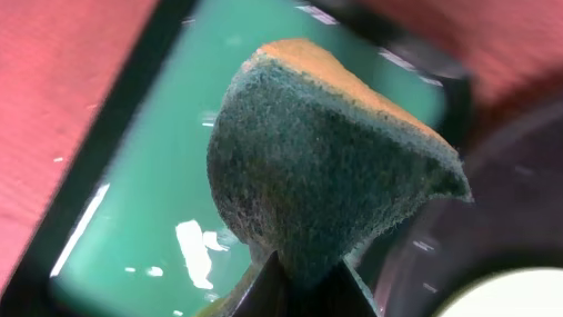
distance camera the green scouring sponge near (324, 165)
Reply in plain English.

Estimated at 7.4 cm.

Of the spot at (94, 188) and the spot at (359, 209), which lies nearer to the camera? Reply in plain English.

Looks like the spot at (359, 209).

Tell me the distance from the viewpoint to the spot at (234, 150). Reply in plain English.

I'd say 8.3 cm.

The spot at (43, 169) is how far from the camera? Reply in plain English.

The spot at (43, 169) sits about 24.8 cm away.

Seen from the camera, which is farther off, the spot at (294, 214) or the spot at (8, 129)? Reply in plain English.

The more distant is the spot at (8, 129).

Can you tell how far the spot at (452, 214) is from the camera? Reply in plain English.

That's 23.8 cm.

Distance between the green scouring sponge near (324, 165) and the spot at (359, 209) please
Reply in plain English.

I get 1.3 cm.

